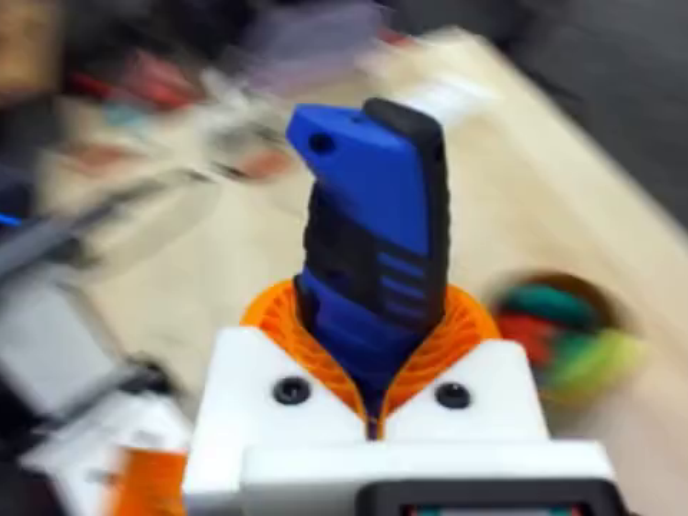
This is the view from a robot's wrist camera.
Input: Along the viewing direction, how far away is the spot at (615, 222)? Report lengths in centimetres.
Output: Somewhere near 66.7cm.
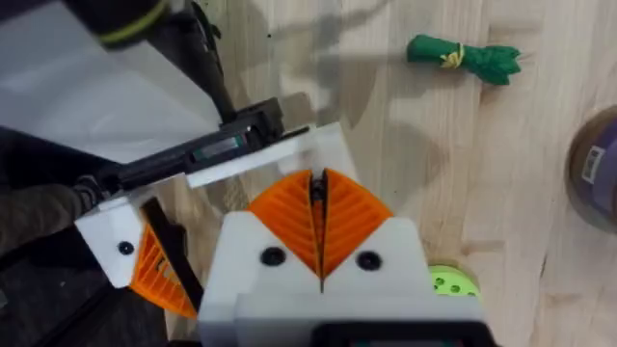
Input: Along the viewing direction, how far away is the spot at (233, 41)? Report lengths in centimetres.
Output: Somewhere near 35.3cm.
